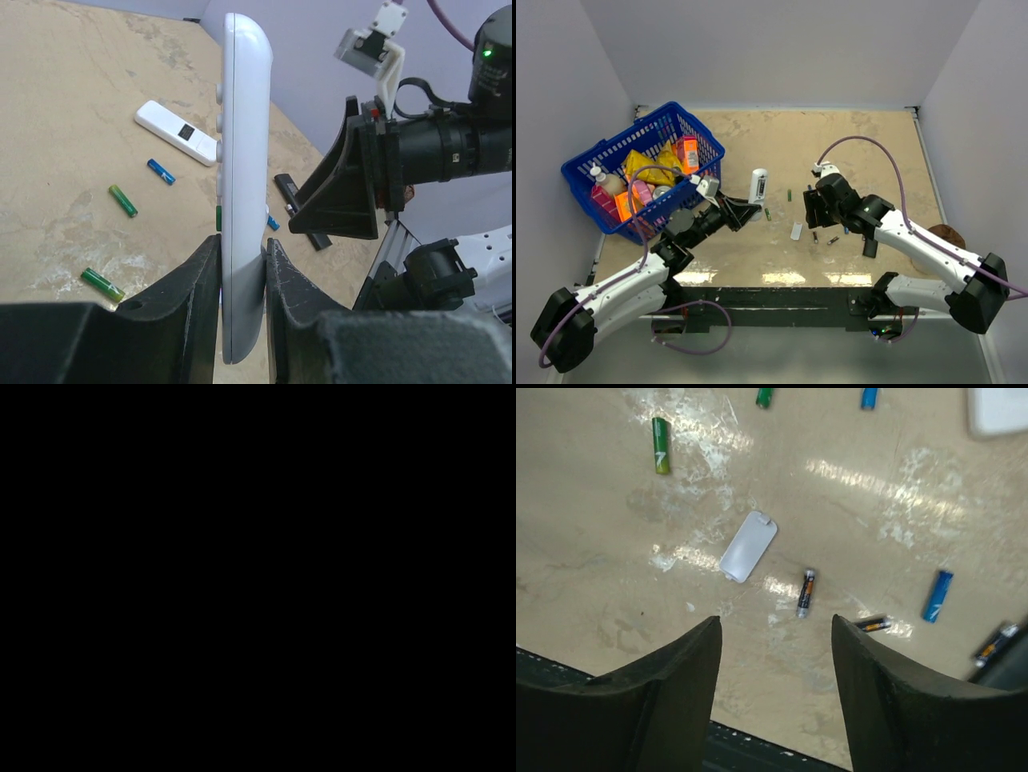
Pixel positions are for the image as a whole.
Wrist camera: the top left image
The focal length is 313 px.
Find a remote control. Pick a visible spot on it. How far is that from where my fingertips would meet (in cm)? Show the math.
Where the fingertips would meet: at (243, 245), depth ≈ 14.8 cm
Remote control: at (244, 120), depth ≈ 11.0 cm
Forward = object depth − fingertip depth = 11.0 − 14.8 = -3.8 cm
Right of the fingertips ≈ 0.2 cm
Down from the fingertips ≈ -5.0 cm
Total distance = √(forward² + right² + down²) = √((-3.8)² + 0.2² + (-5.0)²) = 6.3 cm
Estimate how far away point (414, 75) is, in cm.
63.9
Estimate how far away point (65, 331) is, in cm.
3.4
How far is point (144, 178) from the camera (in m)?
0.399
